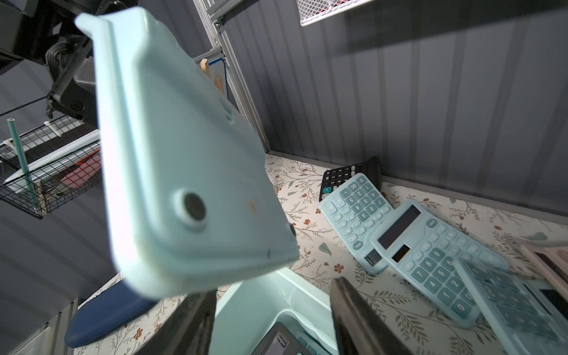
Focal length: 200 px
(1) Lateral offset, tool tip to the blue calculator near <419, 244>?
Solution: My estimate is 23.0 centimetres right.
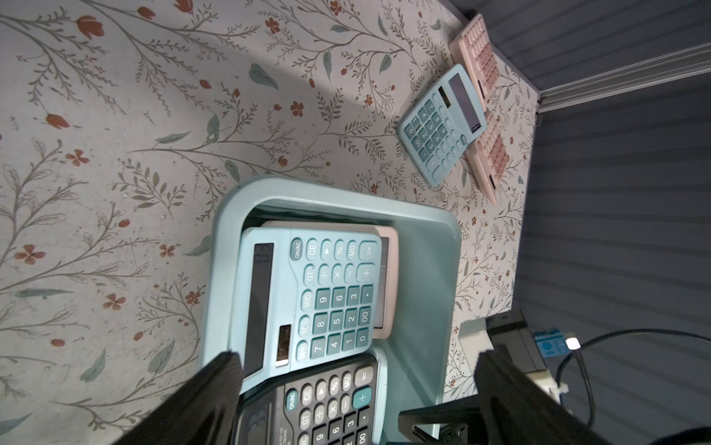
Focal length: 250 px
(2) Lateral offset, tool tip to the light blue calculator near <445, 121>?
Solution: My estimate is 14.7 centimetres right.
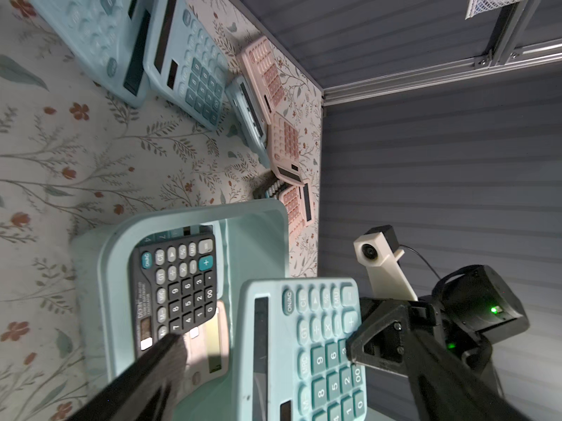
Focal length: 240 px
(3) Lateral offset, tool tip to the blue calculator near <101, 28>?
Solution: My estimate is 17.5 centimetres left.
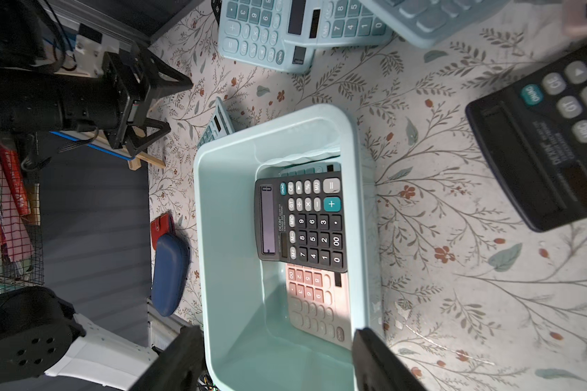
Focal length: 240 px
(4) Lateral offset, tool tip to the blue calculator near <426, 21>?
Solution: My estimate is 12.7 centimetres right.
